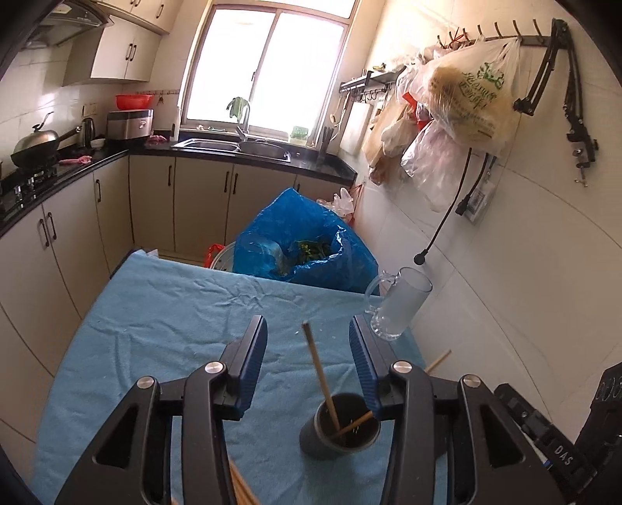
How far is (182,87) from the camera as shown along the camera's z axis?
1288mm

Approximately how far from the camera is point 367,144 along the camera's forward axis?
1.017 m

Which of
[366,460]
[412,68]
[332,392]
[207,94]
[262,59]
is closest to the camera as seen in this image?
[366,460]

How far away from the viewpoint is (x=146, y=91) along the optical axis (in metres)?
1.211

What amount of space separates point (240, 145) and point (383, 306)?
4.467 ft

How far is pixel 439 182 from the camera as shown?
567mm

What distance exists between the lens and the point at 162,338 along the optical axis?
33.9 centimetres

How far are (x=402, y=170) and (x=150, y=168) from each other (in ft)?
4.547

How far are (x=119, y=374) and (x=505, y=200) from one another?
32.35 inches

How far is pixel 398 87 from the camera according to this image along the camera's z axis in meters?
0.614

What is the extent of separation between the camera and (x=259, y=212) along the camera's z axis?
1.410 m

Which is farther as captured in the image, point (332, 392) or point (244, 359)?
point (332, 392)

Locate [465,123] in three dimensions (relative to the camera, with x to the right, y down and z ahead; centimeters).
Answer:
(33.4, -29.1, 36.6)

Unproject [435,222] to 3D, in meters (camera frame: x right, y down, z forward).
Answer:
(0.384, -0.114, 0.648)

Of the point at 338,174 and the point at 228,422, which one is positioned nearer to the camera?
the point at 228,422

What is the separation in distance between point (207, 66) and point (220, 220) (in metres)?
1.332

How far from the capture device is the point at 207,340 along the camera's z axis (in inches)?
14.66

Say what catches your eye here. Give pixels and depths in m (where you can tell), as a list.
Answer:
- dark grey utensil cup (339, 431): 0.248 m
- glass mug (399, 303)
- blue plastic bag (303, 237): 0.806 m
